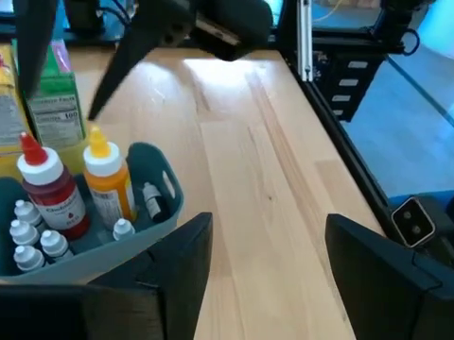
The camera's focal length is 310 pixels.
Query: If one sentence says the orange bottle at (109, 181) is not left of centre and another says the orange bottle at (109, 181) is not right of centre, which sentence is wrong, the first or the second?
Result: The first
Query: If the gripper visits the red-capped bottle at (51, 189) and then comes home, is the outward part of the trip rightward as seen from the wrist camera?
Result: No
Query: If a right-to-left scan line sweeps across the photo, does it pass the gripper after or before the red-capped bottle at (51, 189)?
Result: Before
